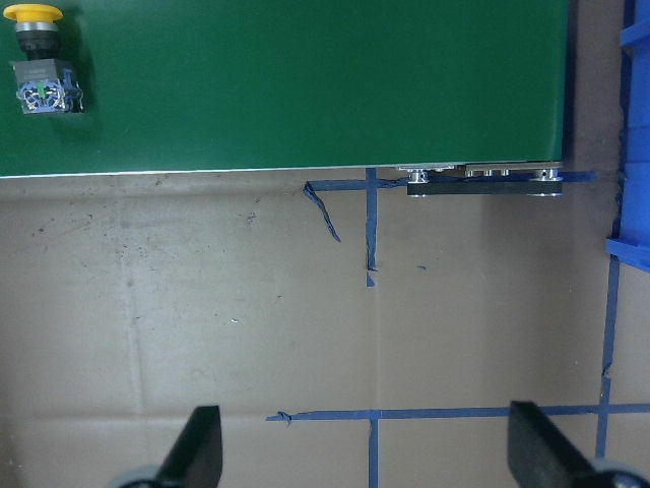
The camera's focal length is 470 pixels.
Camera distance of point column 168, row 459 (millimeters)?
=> 115 mm
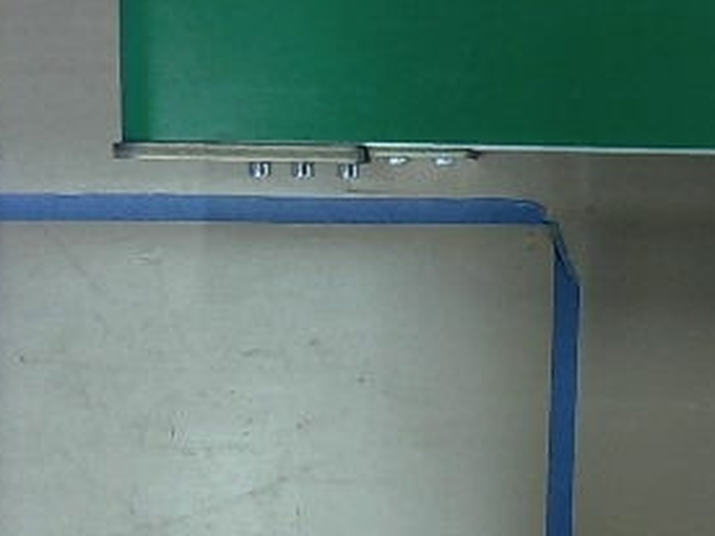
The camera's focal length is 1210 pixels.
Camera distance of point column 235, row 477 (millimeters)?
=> 468 mm
